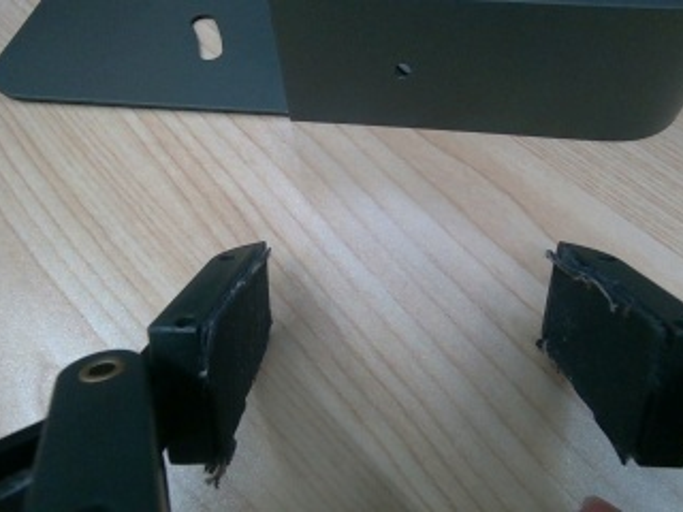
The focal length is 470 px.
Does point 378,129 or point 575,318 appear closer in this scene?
point 575,318

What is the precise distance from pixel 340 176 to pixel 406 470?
76mm

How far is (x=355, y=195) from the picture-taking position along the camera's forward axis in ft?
0.412

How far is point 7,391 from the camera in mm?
104

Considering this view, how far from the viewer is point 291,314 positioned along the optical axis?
10.9 cm

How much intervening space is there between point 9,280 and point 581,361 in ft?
0.428

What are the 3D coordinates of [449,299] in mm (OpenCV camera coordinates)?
(26, 10, 109)

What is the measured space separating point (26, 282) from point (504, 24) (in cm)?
13.1

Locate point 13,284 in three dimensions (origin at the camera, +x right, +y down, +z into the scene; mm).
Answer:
(-81, 7, 117)

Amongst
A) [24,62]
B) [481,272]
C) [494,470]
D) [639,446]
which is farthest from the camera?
[24,62]

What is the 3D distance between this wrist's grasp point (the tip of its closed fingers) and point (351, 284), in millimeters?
11

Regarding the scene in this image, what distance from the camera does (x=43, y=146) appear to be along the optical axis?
0.140 meters

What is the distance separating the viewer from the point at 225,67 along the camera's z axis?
15.1 centimetres

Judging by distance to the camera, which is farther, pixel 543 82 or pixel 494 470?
pixel 543 82

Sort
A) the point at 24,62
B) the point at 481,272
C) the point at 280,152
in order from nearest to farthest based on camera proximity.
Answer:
the point at 481,272 → the point at 280,152 → the point at 24,62

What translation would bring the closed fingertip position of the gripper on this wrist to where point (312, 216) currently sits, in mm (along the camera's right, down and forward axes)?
(-21, -17, 11)

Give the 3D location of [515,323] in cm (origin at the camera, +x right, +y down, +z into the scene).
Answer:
(4.0, 1.6, 10.5)

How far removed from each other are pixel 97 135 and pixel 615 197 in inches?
5.88

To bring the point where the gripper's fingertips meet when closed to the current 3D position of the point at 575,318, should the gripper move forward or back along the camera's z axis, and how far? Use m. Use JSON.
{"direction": "back", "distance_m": 0.033}

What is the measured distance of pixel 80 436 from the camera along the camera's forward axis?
1.94 inches

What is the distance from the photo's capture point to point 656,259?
4.39 inches

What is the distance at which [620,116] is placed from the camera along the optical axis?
0.404 ft

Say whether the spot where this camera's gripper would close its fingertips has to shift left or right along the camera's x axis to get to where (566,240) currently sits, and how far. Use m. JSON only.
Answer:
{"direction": "right", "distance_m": 0.044}

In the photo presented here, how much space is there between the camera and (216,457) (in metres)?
0.066

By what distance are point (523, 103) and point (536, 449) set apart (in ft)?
0.287

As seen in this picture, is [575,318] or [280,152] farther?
[280,152]

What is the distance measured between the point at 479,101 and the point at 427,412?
0.083 m
